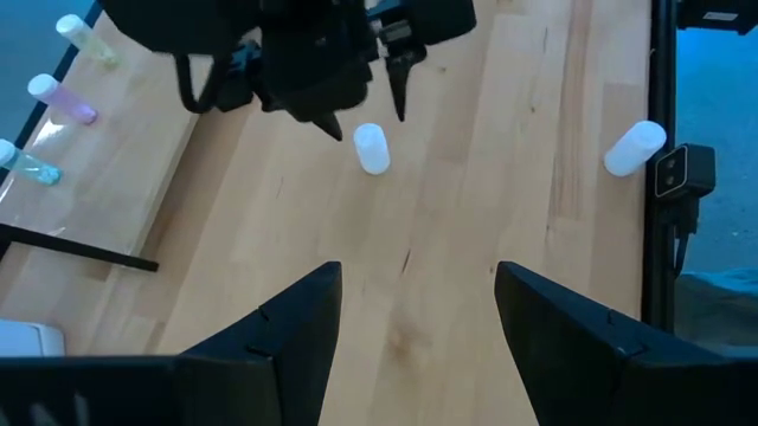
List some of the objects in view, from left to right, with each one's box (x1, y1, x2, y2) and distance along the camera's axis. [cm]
1. clear vial with white cap: [0, 138, 63, 186], 40.3 cm
2. wooden shelf: [0, 14, 197, 254], 43.4 cm
3. white plastic box: [0, 320, 65, 357], 37.5 cm
4. pink vial: [27, 73, 98, 124], 40.2 cm
5. clear vial with white cap: [56, 14, 118, 66], 42.7 cm
6. white plastic bottle: [353, 123, 391, 175], 38.8 cm
7. clear vial with white cap: [604, 121, 667, 176], 36.2 cm

